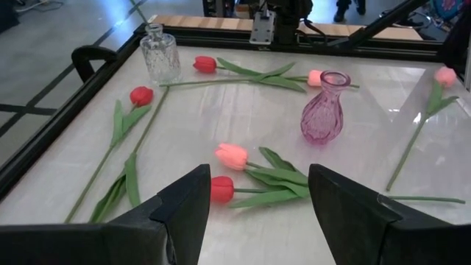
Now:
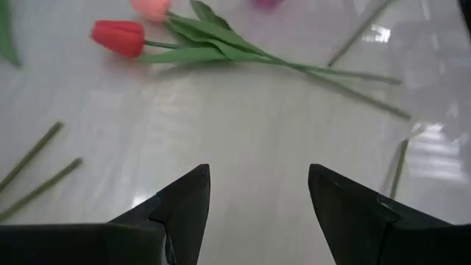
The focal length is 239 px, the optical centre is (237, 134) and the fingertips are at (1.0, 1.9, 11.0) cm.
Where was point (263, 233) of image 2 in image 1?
out of view
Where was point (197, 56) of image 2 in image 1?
[276, 198]
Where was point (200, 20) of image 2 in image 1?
[274, 168]
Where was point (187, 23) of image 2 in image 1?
[264, 172]
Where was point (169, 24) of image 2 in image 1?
[249, 172]
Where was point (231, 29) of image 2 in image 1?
[297, 170]
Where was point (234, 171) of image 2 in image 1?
out of view
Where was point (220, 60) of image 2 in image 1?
[293, 198]
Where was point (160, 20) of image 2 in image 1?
[241, 169]
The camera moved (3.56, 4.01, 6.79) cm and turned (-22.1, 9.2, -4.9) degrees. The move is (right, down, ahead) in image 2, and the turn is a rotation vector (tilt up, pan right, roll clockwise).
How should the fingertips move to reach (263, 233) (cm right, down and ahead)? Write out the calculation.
In image 1: out of view, so can't triangulate
Estimated depth ≈ 20.0 cm
Right of the camera = (x − centre x) × depth / focal length = (263 − 237) × 20.0 / 239 = 2.2 cm
Down from the camera = (y − centre y) × depth / focal length = (233 − 134) × 20.0 / 239 = 8.3 cm
From the fingertips = (right, down, depth) − fingertips = (2.2, 8.3, 20.0) − (1.0, 1.9, 11.0) = (1.2, 6.4, 9.0) cm
Between the fingers? no
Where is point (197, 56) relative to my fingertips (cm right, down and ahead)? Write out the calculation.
In image 1: (276, 198)
Lens distortion: small
With the camera's turn undone = (276, 198) rotated by (22.1, -9.2, 4.9) degrees = (235, 105)
Shift in y = 105 − 56 = 49 px
Pixels from centre = 105 − 134 = -29 px
Depth = (focal length × move down − pixels from centre × move ahead) / shift = (239 × 4.01 − (-29) × 6.79) / 49 = (958.39 − (-196.91)) / 49 = 1155.3 / 49 = 23.6 cm
Right of the camera = (x − centre x) × depth / focal length = (197 − 237) × 23.6 / 239 = -3.9 cm
Down from the camera = (y − centre y) × depth / focal length = (56 − 134) × 23.6 / 239 = -7.7 cm
From the fingertips = (right, down, depth) − fingertips = (-3.9, -7.7, 23.6) − (1.0, 1.9, 11.0) = (-4.9, -9.6, 12.6) cm
Between the fingers? no
